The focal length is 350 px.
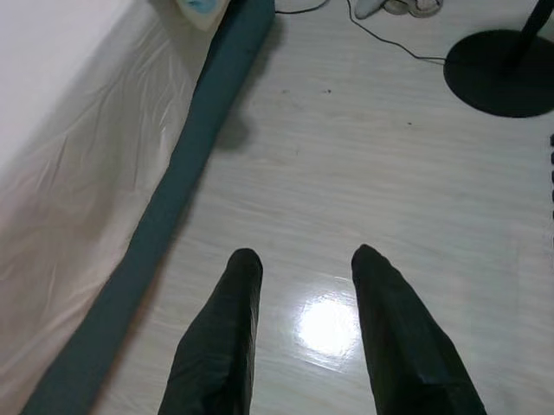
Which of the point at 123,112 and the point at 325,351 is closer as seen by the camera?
the point at 123,112

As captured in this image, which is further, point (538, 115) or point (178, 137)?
point (538, 115)

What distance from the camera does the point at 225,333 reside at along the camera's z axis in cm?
6.8

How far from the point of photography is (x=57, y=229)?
0.522m

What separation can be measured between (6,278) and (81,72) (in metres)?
0.315

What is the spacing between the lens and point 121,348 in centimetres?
79.0

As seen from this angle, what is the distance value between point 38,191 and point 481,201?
2.951 feet

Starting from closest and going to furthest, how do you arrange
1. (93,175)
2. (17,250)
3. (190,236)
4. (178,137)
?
(17,250) → (93,175) → (178,137) → (190,236)

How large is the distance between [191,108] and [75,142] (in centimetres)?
32.1

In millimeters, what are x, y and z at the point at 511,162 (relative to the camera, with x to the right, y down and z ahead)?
(582, -116, 888)

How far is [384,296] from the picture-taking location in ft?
0.245

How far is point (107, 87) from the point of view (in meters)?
0.556

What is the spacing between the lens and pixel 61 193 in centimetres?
51.6

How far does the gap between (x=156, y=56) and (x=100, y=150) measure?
0.672 ft

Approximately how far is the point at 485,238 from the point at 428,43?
653mm

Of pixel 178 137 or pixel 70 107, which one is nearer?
pixel 70 107

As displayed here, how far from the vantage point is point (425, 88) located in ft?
3.331

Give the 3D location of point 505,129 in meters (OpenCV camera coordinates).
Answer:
(0.595, -0.208, 0.929)

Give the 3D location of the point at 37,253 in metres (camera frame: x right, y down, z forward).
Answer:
(-0.346, 0.065, 0.499)

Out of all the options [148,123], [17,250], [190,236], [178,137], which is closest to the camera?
[17,250]

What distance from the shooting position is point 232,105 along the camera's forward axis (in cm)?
105.4

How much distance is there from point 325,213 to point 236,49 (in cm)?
50.5

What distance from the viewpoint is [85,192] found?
1.819 ft
